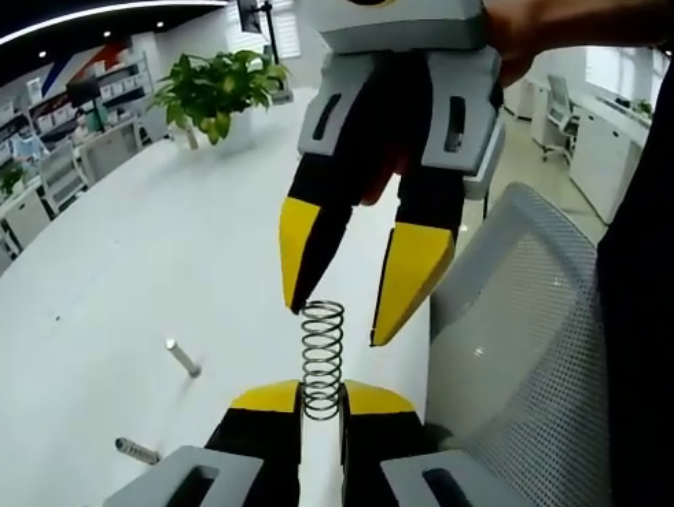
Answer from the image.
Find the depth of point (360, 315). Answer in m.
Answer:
0.321m
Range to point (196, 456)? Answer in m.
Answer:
0.051m
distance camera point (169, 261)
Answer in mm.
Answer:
424mm
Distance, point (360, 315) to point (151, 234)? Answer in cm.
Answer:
44.7cm
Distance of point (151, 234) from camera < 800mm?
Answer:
yes
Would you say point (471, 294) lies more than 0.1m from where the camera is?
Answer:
yes
